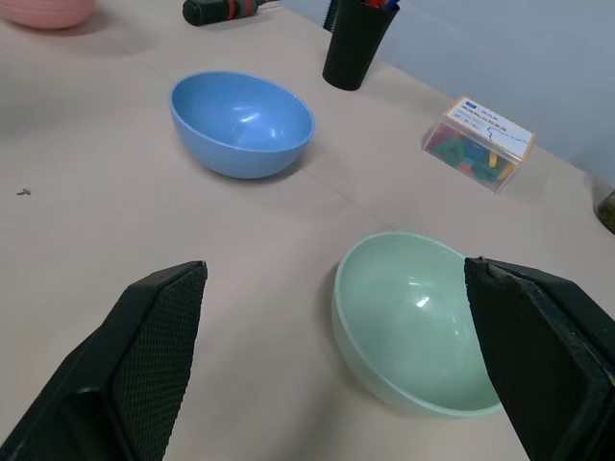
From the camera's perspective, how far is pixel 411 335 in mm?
289

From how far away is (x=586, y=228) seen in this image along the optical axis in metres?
0.50

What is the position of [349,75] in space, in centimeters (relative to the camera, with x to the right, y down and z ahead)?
(6.7, -22.3, 54.5)

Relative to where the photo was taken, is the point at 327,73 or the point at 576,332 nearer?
the point at 576,332

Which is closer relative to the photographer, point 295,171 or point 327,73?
point 295,171

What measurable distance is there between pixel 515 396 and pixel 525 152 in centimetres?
48.3

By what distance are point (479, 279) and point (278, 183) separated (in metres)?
0.30

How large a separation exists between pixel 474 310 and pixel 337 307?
0.14m

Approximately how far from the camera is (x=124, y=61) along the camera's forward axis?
1.497 feet

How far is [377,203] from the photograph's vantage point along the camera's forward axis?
0.41m

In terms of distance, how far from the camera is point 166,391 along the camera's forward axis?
7.4 centimetres

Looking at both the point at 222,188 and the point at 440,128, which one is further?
the point at 440,128

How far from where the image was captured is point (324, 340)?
0.901ft

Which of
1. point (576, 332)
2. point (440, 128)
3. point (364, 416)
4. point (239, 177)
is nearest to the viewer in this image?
point (576, 332)

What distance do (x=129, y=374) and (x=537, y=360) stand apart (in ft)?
0.23

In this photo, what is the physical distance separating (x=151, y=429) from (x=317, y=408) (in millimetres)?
195

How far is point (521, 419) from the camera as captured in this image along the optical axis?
0.07 meters

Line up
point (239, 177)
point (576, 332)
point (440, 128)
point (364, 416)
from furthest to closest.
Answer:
point (440, 128), point (239, 177), point (364, 416), point (576, 332)

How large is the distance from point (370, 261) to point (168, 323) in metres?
0.23

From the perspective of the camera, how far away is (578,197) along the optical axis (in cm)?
54.7

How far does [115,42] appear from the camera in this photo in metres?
0.48

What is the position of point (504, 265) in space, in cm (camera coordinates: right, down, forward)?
(4.6, 0.8, 8.7)

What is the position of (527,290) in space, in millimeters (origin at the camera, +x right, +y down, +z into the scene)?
(43, 12, 73)
